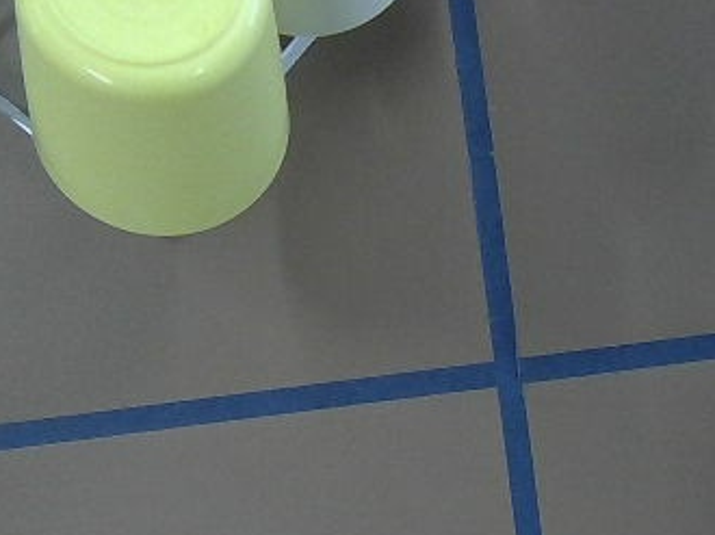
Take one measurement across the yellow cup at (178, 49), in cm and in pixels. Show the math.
True size ~ 6.0 cm
Edges: (25, 72), (276, 35)
Apparent size = sqrt((276 - 25)**2 + (72 - 35)**2) = 254 px
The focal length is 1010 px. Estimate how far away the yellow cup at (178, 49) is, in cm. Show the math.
Distance = focal length * true size / apparent size = 1010 * 6.0 / 254 = 23.9 cm
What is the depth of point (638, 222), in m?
0.383
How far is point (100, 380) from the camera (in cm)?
38.4
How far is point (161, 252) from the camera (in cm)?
38.4
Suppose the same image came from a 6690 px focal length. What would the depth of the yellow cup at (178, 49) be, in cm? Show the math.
Distance = focal length * true size / apparent size = 6690 * 6.0 / 254 = 158.0 cm
